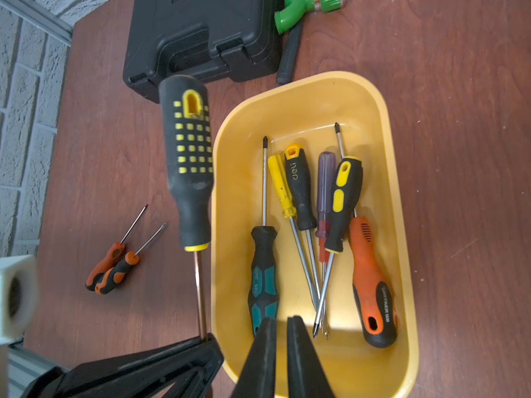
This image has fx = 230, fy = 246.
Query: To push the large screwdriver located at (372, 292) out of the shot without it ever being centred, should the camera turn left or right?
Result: left
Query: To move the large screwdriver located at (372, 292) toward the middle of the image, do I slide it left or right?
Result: left
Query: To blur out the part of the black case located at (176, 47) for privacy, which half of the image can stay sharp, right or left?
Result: right
